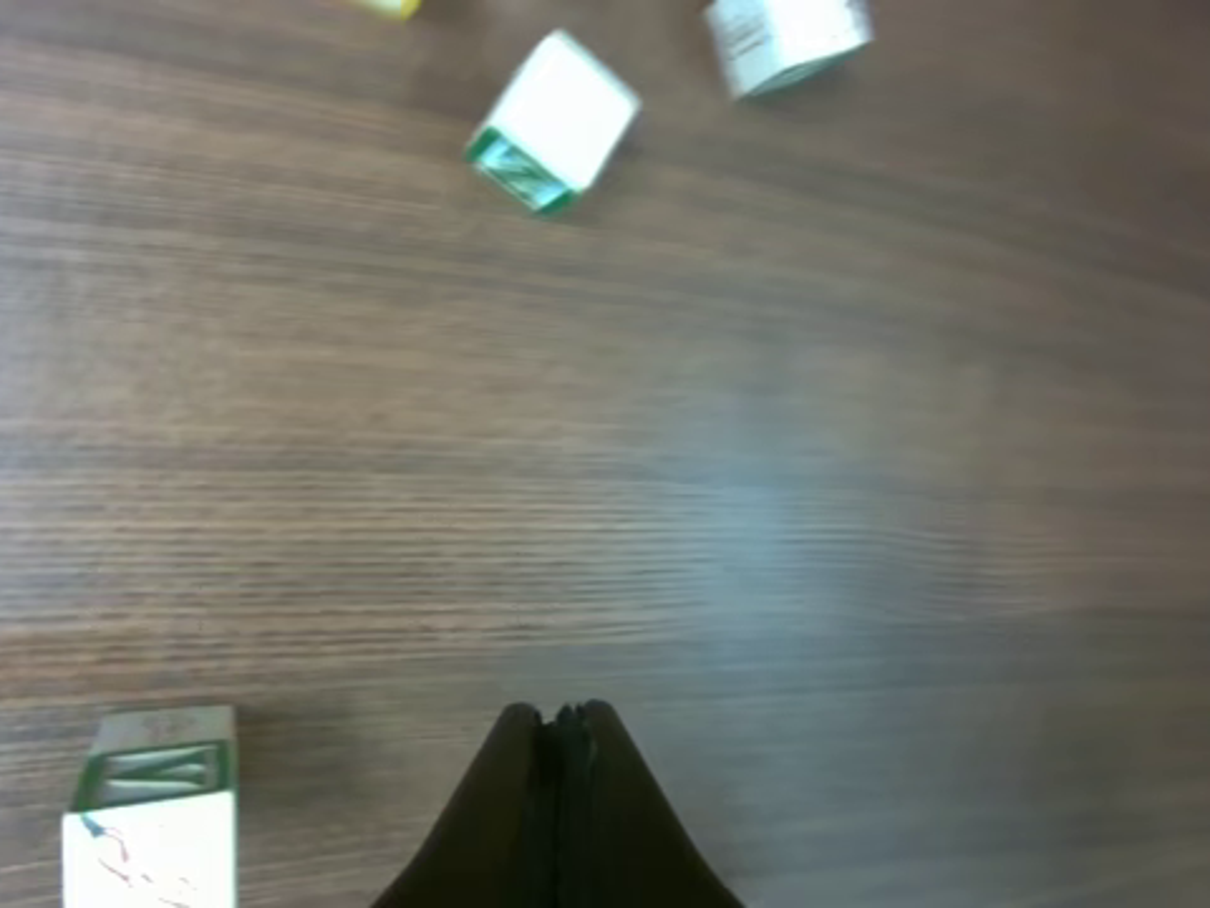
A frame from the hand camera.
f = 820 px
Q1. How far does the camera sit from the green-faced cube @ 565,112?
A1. 21.2 cm.

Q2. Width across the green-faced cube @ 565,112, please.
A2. 3.1 cm.

